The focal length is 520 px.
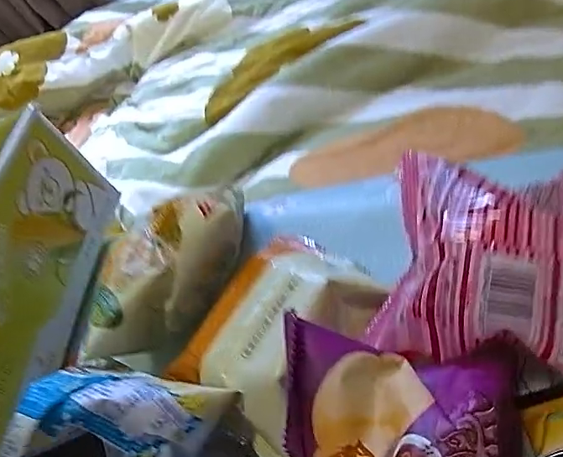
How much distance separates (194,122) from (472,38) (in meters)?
0.46

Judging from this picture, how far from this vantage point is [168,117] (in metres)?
0.90

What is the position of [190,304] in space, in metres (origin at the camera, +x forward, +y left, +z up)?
(0.275, 0.050, -0.040)

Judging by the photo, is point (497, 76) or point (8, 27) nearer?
point (497, 76)

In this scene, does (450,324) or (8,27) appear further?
(8,27)

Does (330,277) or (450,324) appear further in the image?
(330,277)

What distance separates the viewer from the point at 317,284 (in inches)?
9.08

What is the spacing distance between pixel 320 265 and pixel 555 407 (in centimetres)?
12.5

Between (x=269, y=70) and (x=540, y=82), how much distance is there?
1.402ft

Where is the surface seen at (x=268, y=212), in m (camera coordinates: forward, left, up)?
(0.358, 0.009, 0.011)

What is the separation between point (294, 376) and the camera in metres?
0.18

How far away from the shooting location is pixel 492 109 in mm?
580

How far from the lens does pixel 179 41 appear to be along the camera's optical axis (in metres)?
1.05

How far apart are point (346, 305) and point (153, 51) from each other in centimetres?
99.6

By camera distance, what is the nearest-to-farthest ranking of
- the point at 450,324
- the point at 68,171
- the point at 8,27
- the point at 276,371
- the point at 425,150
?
1. the point at 450,324
2. the point at 276,371
3. the point at 68,171
4. the point at 425,150
5. the point at 8,27

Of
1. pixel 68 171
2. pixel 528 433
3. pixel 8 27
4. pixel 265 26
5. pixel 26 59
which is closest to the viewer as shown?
pixel 528 433

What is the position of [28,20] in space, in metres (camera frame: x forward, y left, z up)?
(1.449, 0.839, 0.712)

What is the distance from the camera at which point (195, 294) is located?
0.27 metres

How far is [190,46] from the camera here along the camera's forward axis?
1046mm

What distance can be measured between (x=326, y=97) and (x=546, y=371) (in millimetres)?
562

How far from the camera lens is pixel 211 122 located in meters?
0.82

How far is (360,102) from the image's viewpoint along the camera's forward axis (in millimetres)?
679

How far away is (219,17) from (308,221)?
83.0cm
